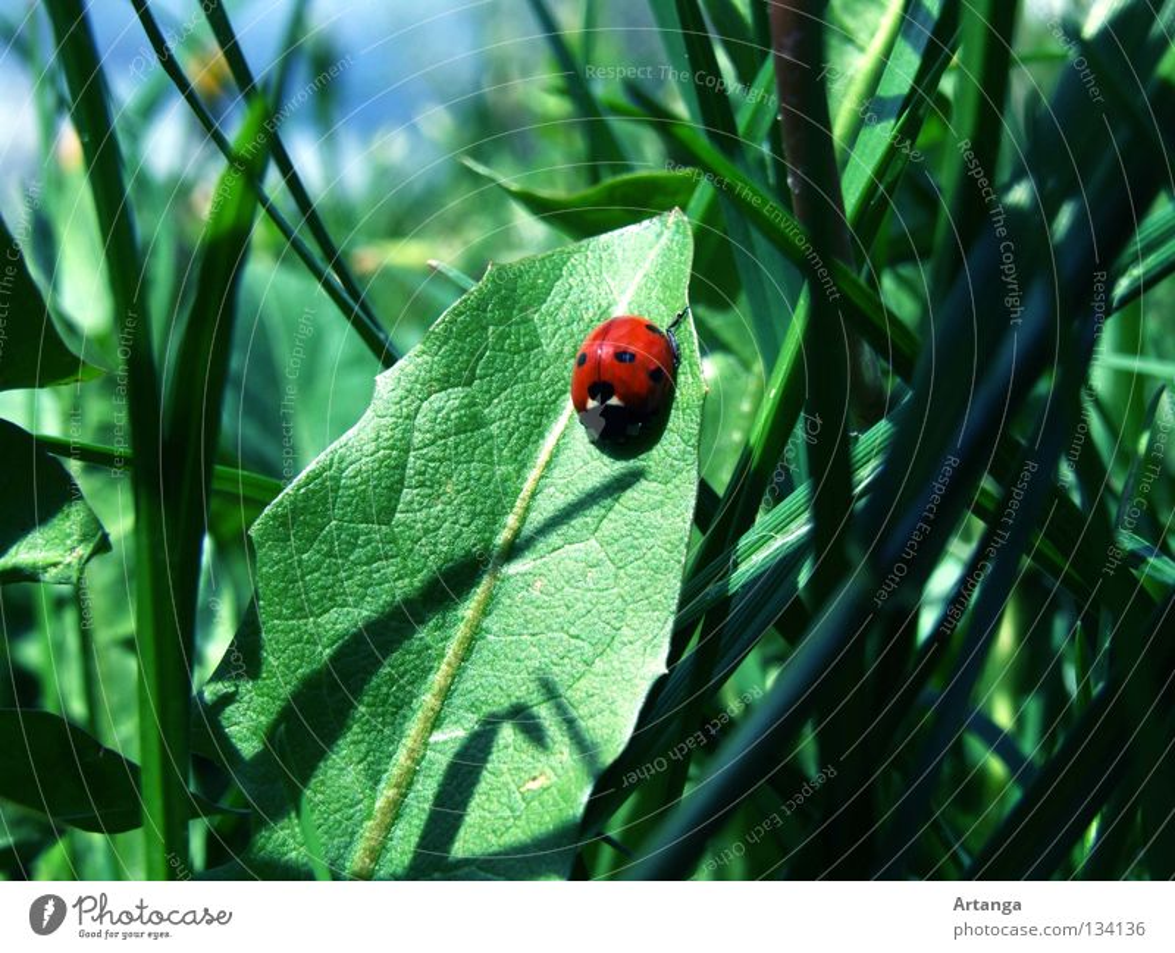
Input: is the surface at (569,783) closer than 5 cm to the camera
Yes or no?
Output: no
